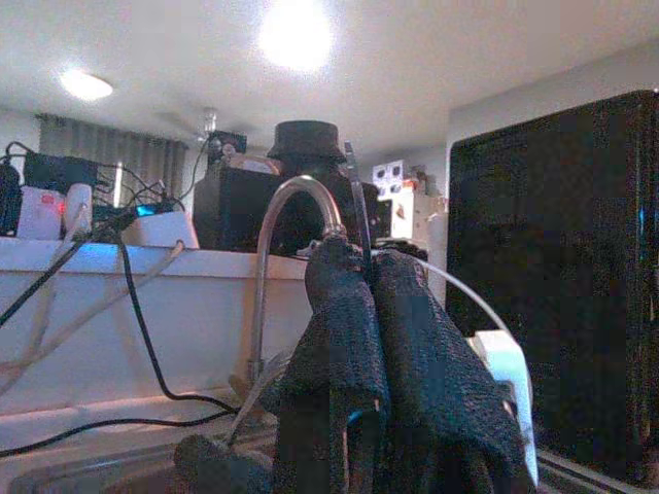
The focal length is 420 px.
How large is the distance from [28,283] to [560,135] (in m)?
0.683

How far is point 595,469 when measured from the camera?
512mm

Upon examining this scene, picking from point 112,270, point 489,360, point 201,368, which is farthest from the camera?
point 201,368

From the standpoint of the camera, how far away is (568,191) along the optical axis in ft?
1.830

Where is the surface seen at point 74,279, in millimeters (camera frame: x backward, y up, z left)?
(-479, -34, 298)

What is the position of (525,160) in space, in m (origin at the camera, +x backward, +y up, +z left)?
(-0.612, 0.132, -0.283)

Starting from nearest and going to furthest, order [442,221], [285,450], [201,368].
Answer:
[285,450], [201,368], [442,221]

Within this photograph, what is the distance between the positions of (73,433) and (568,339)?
62.5 centimetres

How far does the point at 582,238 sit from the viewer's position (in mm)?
541

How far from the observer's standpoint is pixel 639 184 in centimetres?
49.6

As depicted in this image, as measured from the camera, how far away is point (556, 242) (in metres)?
0.567

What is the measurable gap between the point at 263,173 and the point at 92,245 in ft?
1.037

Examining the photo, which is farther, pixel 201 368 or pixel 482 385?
pixel 201 368

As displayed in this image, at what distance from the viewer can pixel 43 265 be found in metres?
0.457

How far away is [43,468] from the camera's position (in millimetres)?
429

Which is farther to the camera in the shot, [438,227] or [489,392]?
[438,227]

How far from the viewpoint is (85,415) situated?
499 mm

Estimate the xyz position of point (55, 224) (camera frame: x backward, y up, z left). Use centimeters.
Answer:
(-51.4, 3.1, 34.5)

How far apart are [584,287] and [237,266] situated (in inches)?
18.28

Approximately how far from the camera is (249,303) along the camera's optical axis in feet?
2.019

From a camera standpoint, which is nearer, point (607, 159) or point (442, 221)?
point (607, 159)

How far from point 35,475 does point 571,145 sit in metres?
0.732
